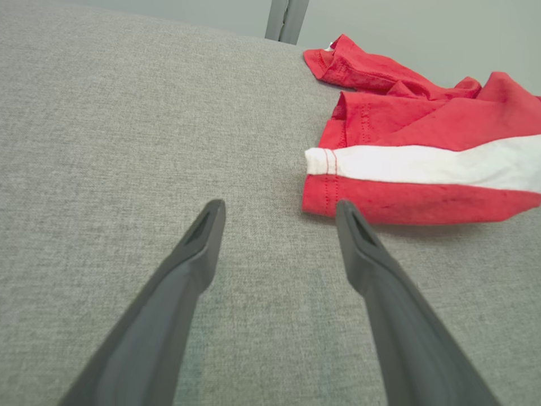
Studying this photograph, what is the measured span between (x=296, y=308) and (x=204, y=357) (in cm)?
4.3

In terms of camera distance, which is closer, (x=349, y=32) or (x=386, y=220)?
(x=386, y=220)

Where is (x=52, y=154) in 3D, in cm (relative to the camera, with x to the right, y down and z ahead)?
(-11.4, -2.6, 14.0)

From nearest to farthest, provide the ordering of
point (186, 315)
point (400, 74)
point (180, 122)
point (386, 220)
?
point (186, 315), point (386, 220), point (180, 122), point (400, 74)

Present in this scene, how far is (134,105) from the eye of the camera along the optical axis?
0.18m

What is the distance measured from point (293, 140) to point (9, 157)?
16.1cm

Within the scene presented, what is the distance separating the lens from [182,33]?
0.27m

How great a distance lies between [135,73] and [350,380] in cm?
23.3

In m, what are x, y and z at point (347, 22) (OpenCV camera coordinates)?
(0.173, -0.405, 0.587)

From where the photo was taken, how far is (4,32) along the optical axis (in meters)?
0.20

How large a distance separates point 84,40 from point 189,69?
91 millimetres

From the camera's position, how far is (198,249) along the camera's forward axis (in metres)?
0.08

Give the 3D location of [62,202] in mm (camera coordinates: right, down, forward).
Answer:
(-97, 0, 127)

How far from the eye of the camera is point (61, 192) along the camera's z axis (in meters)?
0.13

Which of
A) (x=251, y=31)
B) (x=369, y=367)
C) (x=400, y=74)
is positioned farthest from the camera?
(x=251, y=31)

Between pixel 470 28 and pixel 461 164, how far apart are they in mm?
738

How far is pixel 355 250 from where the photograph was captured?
0.08m

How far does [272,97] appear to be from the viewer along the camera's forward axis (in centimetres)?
21.9

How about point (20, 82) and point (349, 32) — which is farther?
point (349, 32)

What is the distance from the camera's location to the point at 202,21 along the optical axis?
21.45 inches

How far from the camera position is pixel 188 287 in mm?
75

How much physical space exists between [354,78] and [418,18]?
53.6cm

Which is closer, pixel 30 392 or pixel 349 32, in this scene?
pixel 30 392
